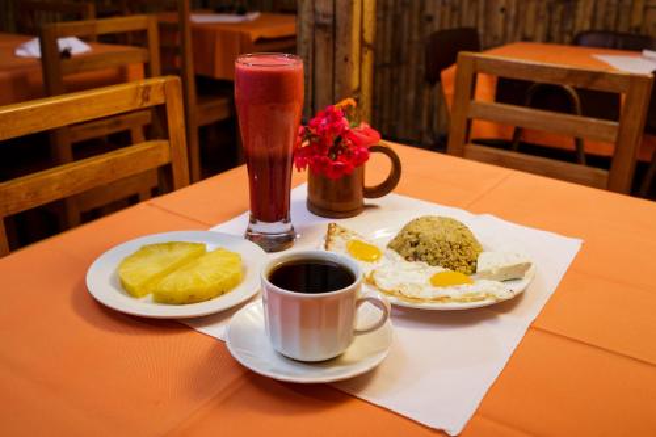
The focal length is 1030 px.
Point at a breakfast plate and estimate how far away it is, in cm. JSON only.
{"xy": [398, 221], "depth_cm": 118.6}
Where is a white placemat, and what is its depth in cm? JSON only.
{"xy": [438, 339], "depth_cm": 94.6}
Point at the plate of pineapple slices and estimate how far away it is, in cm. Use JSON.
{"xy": [177, 274], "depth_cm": 98.5}
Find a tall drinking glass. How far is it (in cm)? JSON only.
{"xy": [269, 141], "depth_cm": 109.9}
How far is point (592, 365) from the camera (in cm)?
92.0
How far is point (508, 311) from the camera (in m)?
0.992
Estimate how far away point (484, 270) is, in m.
1.020
